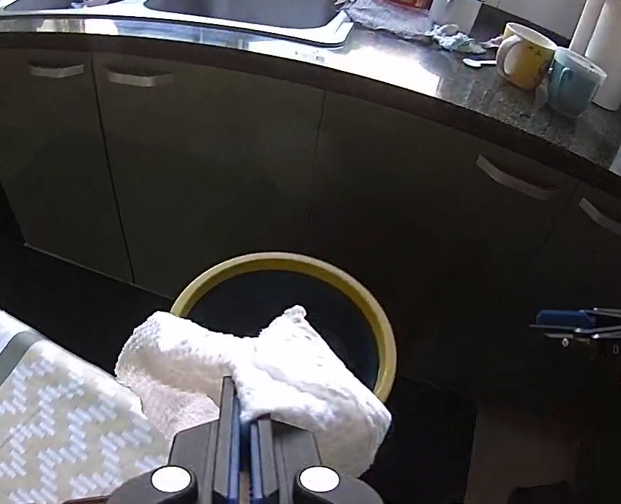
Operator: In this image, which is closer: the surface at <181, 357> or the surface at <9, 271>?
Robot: The surface at <181, 357>
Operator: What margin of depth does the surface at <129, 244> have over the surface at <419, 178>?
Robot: 13.3 inches
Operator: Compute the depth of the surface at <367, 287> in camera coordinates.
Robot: 34.4 inches
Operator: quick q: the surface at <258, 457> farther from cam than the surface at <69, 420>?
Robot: No
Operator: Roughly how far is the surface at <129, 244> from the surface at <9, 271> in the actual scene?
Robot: 18.9 inches
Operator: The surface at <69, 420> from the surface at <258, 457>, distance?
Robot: 11.4 inches
